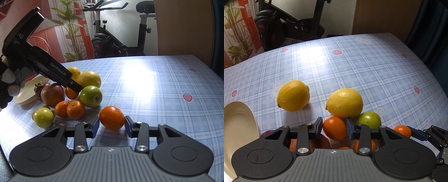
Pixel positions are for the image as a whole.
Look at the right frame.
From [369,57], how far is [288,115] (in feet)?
0.880

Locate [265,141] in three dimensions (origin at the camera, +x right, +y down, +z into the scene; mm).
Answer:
(-53, 36, 61)

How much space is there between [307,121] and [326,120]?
2.32 inches

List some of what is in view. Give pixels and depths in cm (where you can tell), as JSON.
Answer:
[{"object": "green apple", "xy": [369, 119], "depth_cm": 15.4}, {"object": "small mandarin", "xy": [334, 128], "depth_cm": 14.0}, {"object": "cream plate", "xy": [238, 133]}]

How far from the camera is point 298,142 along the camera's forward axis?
0.070m

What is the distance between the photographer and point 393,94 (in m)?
0.227

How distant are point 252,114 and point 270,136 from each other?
13.8 cm

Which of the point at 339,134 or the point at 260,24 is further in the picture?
the point at 260,24

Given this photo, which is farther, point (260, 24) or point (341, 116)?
point (260, 24)

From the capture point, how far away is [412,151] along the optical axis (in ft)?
0.155

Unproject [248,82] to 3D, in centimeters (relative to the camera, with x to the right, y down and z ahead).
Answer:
(-25.5, -3.7, 23.1)

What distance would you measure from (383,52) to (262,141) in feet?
1.249

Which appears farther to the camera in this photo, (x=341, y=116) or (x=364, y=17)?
(x=364, y=17)

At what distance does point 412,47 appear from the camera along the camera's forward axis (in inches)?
16.87

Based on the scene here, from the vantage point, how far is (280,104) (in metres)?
0.167

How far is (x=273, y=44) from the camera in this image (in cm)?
88.1

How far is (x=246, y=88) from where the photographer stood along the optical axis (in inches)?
8.67

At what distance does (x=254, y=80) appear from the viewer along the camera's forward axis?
23.5cm
